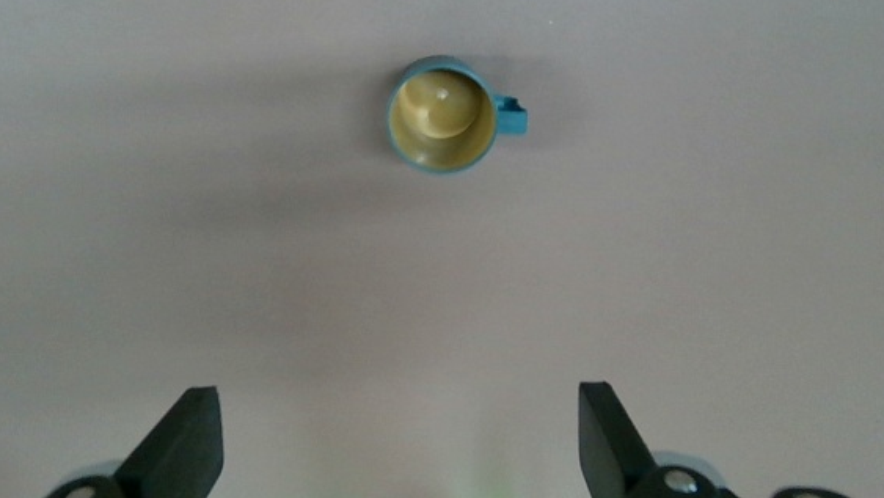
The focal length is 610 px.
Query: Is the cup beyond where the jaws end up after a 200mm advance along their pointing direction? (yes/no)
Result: Yes
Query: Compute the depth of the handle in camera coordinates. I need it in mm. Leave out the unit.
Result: 494
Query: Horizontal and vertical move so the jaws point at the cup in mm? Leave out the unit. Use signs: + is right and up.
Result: (21, 66)
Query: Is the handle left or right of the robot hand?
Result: right
